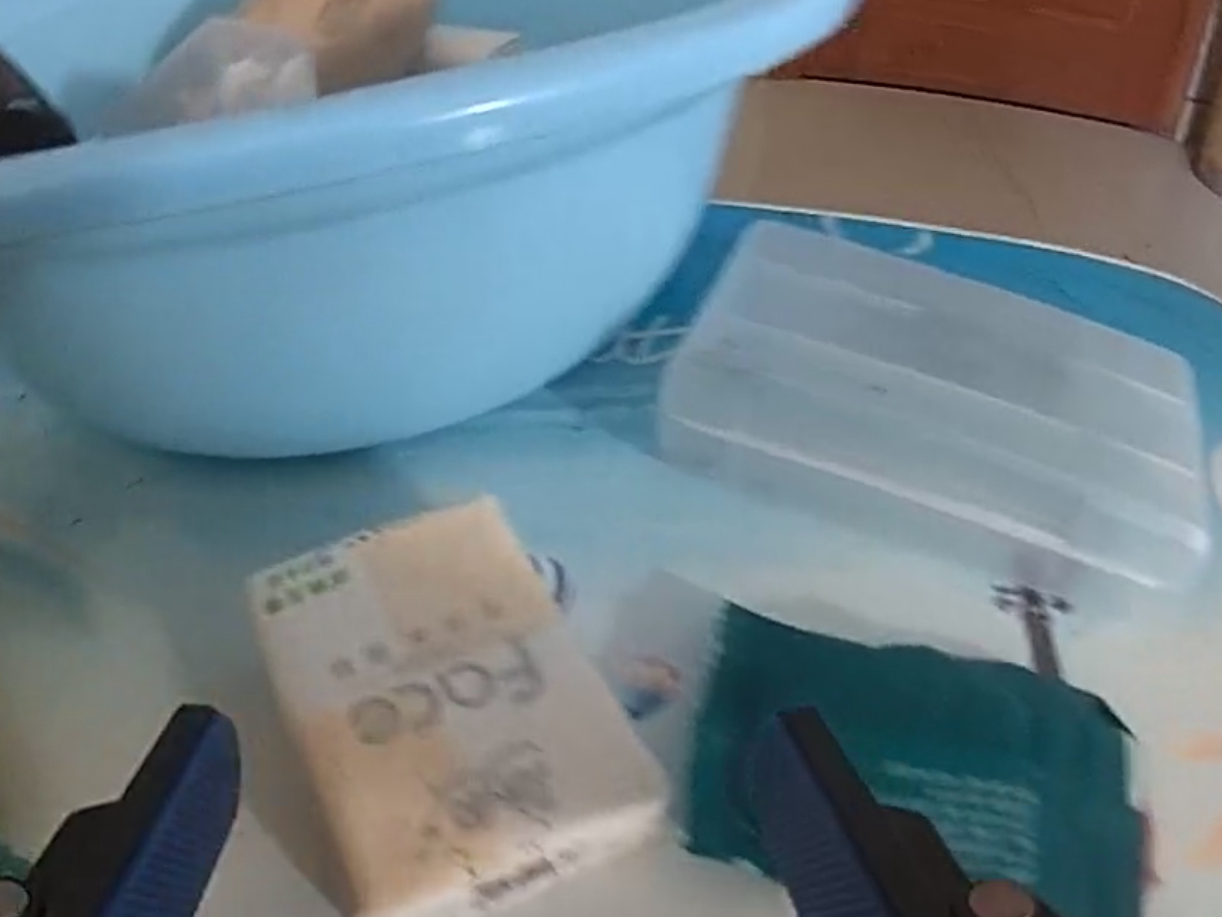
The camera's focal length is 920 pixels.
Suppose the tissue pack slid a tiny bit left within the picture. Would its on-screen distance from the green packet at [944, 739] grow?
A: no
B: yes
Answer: B
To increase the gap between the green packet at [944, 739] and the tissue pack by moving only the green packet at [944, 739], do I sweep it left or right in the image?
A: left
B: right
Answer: B
